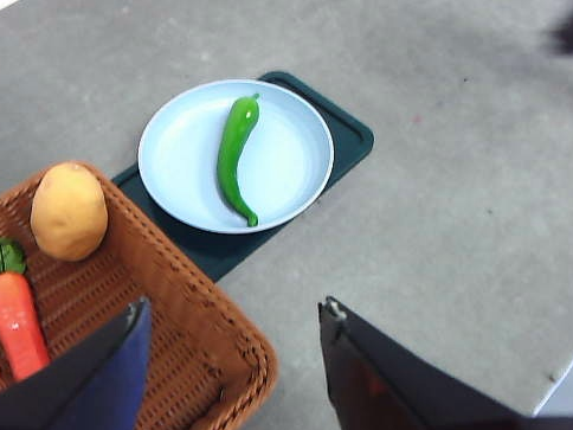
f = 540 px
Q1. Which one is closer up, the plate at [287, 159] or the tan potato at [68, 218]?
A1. The closer one is the tan potato.

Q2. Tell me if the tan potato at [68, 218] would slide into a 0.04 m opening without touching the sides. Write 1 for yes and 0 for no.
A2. 0

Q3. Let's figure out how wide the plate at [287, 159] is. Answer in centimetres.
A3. Looks like 20.2 cm.

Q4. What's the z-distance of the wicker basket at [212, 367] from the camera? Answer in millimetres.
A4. About 447 mm from the camera.

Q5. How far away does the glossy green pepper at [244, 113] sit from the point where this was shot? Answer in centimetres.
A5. About 58.0 cm.

